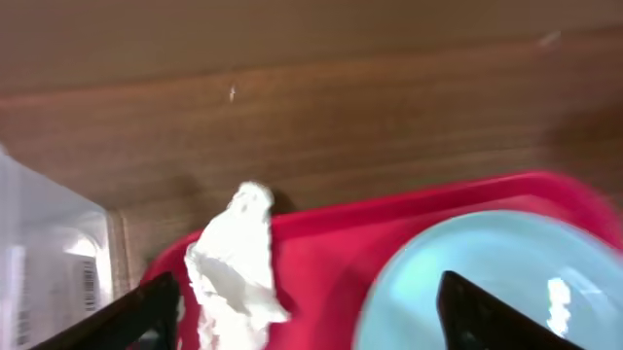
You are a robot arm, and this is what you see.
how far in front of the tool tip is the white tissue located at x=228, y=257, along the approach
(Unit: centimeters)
The forward offset of the white tissue located at x=228, y=257 from the gripper's fingertips along the gripper's axis is 7.2 centimeters.
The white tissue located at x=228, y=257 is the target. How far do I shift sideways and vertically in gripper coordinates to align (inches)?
To center the white tissue located at x=228, y=257 on the tool axis, the gripper moves 1.9 inches left and 2.0 inches down.
